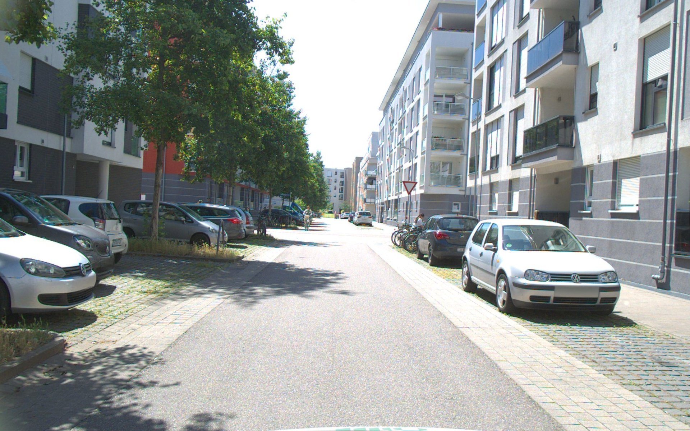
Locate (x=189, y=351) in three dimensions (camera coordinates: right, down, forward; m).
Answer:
(-1.70, 1.40, 6.11)

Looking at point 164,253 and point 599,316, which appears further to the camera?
point 164,253

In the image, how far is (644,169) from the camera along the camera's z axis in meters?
14.2

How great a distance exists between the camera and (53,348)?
571 centimetres

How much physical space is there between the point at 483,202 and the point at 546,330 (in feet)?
71.1

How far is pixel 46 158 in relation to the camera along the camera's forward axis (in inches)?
837

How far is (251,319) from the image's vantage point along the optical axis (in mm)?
7861

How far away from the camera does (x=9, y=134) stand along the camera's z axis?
1860 centimetres

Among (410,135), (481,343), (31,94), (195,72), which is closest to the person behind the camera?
(481,343)

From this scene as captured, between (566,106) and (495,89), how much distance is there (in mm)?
7148

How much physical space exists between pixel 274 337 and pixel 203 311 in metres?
2.02

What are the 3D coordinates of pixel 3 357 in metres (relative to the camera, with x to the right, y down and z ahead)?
(-2.99, 1.19, 4.98)

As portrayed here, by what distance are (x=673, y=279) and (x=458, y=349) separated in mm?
8636

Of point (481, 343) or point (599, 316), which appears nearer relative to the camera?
point (481, 343)

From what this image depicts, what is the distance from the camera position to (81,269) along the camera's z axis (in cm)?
736

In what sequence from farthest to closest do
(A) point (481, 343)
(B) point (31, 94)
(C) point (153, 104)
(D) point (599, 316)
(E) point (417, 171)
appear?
(E) point (417, 171) > (B) point (31, 94) > (C) point (153, 104) > (D) point (599, 316) > (A) point (481, 343)

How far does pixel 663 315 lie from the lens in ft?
29.8

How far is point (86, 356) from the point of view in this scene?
19.4 ft

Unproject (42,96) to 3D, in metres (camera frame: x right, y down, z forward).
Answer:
(-10.99, -3.95, 20.69)

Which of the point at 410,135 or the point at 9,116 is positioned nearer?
the point at 9,116

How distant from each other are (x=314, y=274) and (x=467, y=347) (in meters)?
7.50

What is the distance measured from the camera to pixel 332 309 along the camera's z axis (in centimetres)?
885

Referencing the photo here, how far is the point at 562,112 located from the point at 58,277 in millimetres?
18919
